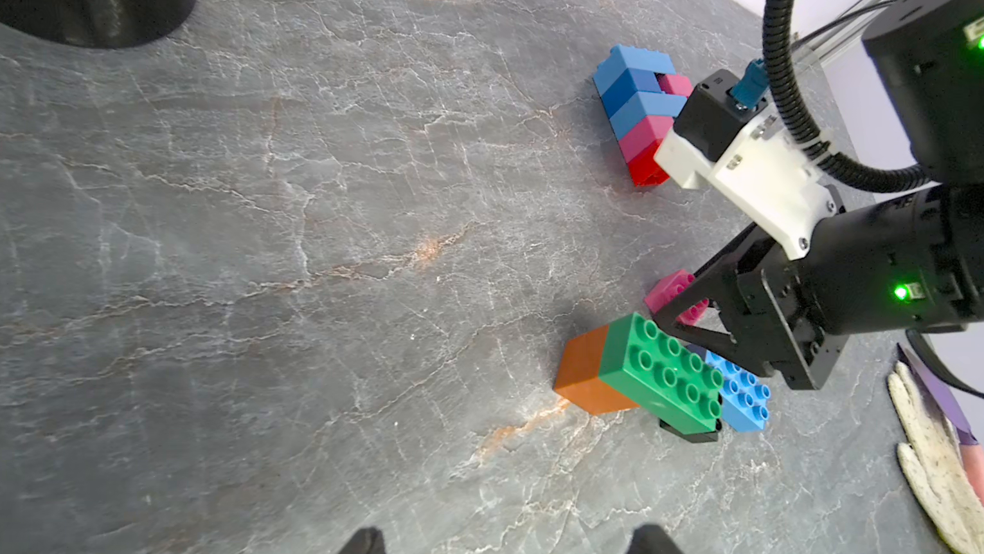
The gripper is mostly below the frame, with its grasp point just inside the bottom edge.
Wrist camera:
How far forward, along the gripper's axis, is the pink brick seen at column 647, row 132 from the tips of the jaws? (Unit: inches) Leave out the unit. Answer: 11
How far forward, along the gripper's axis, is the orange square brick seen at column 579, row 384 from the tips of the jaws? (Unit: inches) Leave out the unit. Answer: 5
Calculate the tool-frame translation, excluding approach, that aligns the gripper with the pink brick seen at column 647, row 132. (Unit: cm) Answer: 11 to the right and 5 up
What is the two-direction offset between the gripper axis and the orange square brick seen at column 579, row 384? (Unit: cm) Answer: 4 to the right and 5 down
